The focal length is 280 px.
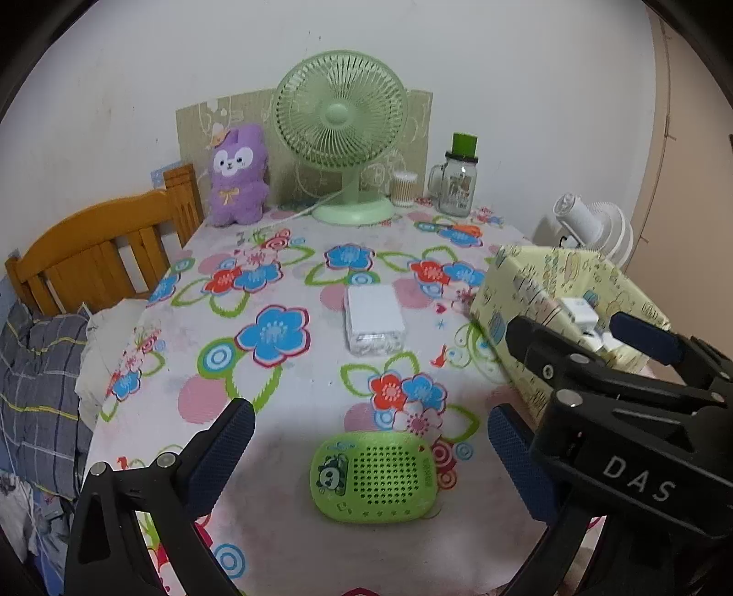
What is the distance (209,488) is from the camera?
66mm

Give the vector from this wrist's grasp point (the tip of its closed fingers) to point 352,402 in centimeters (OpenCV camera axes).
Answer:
(-1.5, 3.6, 10.5)

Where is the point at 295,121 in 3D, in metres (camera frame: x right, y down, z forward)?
(-0.116, -0.310, 0.349)

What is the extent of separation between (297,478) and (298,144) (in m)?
0.455

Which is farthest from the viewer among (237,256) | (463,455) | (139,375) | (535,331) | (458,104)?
(458,104)

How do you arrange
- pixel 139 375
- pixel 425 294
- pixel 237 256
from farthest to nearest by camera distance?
pixel 237 256 > pixel 425 294 > pixel 139 375

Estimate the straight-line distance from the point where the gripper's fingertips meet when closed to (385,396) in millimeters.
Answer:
115

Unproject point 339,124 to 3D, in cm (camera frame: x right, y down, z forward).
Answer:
(-4.5, -29.3, 34.6)

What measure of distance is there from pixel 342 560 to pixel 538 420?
196mm

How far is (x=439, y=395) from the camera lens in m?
0.242

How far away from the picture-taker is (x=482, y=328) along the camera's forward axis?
300 millimetres

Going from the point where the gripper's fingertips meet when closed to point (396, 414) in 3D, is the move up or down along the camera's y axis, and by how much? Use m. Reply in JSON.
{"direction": "down", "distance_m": 0.044}

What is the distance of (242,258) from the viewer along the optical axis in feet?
1.356

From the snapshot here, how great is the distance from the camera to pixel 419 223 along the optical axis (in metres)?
0.526

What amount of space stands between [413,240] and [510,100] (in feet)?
1.774

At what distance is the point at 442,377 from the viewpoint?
10.17 inches

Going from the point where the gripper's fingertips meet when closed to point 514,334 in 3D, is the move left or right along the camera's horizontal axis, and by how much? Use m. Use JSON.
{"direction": "right", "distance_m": 0.064}

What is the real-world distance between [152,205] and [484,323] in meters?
0.721

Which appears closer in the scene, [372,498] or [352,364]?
[372,498]

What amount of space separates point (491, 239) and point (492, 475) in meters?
0.442

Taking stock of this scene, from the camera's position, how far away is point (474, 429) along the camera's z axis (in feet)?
0.707

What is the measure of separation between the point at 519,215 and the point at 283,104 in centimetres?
74.8

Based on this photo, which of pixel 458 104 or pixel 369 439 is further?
pixel 458 104

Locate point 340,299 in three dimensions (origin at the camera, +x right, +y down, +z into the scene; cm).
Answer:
(-3.5, -2.5, 34.0)

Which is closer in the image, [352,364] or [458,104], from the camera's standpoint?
[352,364]

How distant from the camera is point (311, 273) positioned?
0.381m

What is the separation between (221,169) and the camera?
0.451m
